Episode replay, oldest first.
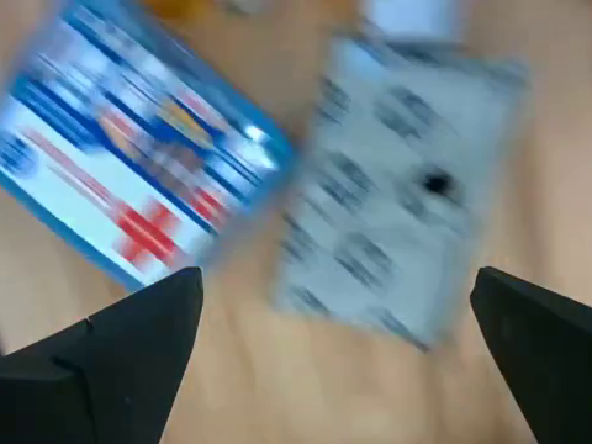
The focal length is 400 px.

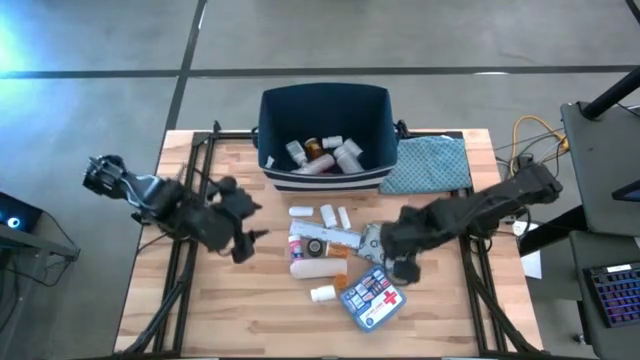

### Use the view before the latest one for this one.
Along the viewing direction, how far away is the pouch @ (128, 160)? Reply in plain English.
23.3 cm.

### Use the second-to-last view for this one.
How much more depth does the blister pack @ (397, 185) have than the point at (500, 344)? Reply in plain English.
Around 13.5 cm deeper.

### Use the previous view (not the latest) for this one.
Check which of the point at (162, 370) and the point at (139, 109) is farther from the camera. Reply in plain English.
I think the point at (139, 109).

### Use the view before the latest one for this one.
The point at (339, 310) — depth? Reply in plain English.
It's roughly 25.2 cm from the lens.

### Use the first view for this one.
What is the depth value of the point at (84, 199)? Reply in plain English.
About 23.9 cm.

